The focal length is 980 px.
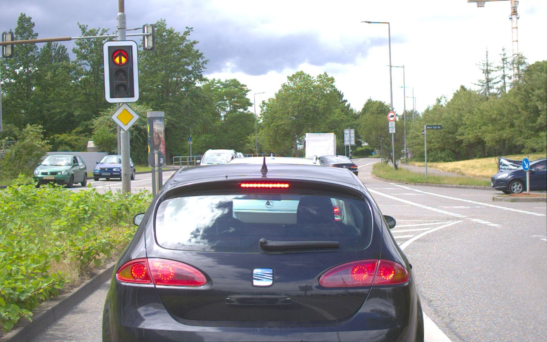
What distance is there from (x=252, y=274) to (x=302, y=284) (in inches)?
10.6

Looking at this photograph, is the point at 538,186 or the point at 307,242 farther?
the point at 538,186

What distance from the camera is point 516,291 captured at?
11023 millimetres

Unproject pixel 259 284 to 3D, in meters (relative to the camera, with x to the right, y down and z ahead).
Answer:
(-0.06, 0.57, 4.79)

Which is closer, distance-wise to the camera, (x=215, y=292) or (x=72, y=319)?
(x=215, y=292)

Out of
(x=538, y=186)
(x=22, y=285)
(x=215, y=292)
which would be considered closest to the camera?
(x=215, y=292)

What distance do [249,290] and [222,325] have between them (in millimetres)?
231

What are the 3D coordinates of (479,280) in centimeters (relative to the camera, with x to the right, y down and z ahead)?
(255, 138, 1198)

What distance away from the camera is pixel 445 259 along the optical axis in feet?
47.7

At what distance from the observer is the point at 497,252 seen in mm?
15490

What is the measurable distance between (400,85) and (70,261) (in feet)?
187

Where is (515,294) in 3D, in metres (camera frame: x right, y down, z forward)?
(2.72, 1.40, 10.90)

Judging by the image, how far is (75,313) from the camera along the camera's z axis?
916 centimetres

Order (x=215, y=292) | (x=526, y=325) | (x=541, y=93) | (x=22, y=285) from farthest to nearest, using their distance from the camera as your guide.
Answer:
(x=541, y=93) > (x=526, y=325) > (x=22, y=285) > (x=215, y=292)

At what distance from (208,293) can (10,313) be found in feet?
8.69

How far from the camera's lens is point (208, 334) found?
4.92m

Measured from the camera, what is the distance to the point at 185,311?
4.78 metres

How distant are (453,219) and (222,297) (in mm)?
18812

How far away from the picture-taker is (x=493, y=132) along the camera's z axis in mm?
71160

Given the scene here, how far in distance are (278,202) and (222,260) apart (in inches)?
18.9

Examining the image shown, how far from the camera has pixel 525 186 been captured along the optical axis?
3824 cm

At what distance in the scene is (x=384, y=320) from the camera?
486 cm

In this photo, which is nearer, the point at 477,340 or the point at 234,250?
the point at 234,250
